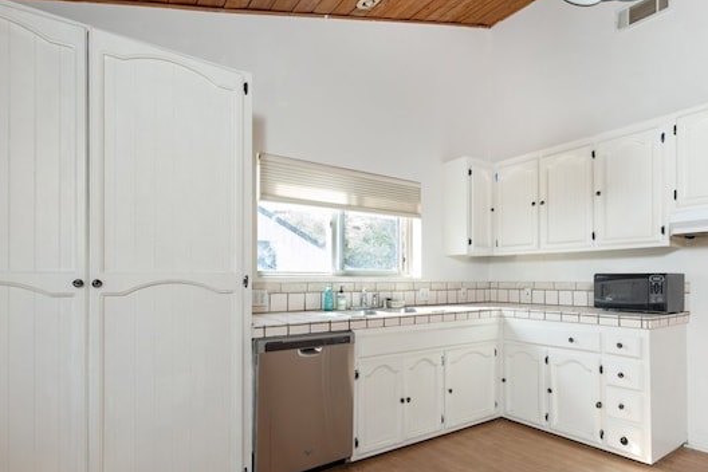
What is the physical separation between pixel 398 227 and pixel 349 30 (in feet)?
5.40

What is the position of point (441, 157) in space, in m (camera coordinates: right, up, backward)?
(0.82, 0.72, -3.99)

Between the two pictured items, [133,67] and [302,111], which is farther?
[302,111]

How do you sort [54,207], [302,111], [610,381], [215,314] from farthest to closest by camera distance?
[302,111] > [610,381] > [215,314] > [54,207]

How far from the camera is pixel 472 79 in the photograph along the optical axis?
13.9 ft

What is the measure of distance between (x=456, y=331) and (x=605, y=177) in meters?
1.59

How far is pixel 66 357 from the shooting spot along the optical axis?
1837 millimetres

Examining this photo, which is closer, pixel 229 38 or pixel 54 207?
pixel 54 207

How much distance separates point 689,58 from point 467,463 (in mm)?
3134

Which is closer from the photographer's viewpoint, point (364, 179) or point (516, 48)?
point (364, 179)

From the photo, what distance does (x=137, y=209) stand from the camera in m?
2.02

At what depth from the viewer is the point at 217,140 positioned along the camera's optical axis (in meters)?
2.25

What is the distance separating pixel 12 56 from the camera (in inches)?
70.6

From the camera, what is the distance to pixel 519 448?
2.76 meters

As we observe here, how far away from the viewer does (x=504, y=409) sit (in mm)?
3313

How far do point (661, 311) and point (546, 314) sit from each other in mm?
700

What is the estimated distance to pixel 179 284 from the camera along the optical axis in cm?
209

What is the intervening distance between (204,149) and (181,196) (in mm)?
267

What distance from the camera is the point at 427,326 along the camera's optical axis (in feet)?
9.49

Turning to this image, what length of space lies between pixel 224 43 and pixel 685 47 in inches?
125

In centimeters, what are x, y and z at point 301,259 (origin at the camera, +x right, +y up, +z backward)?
(-39, -18, -323)

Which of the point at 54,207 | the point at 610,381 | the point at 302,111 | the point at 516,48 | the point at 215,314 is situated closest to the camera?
the point at 54,207

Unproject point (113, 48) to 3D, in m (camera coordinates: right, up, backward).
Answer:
(-1.06, 0.82, -1.99)
